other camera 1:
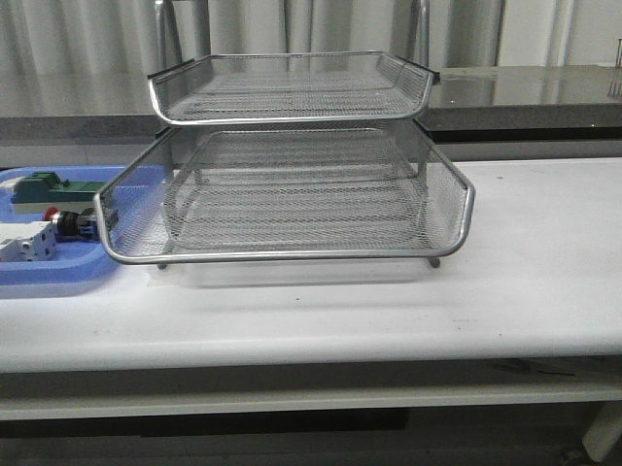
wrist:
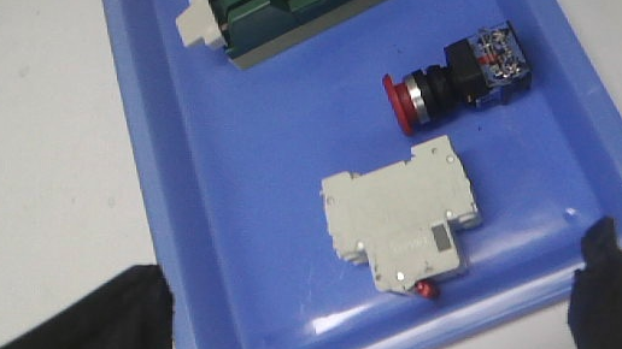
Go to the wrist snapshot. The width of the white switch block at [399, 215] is 8 centimetres.
